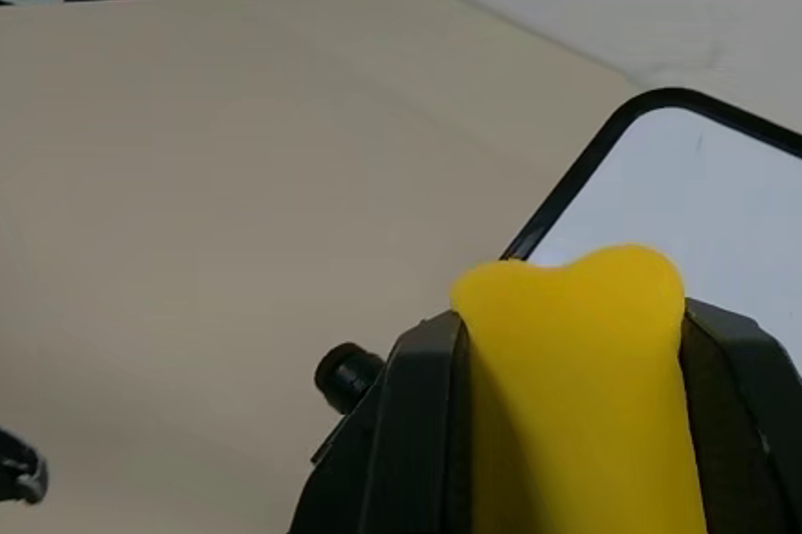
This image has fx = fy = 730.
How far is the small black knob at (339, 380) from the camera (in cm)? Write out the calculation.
True span ≈ 1.1 cm
Edge pixels: (327, 397), (364, 351)
Span in the image = √((364 − 327)² + (397 − 351)²) = 59 px
Depth = focal length × true span ÷ span in the image = 730 × 1.1 ÷ 59 = 13.6 cm
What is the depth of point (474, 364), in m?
0.095
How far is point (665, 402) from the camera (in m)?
0.089
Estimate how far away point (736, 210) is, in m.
0.136
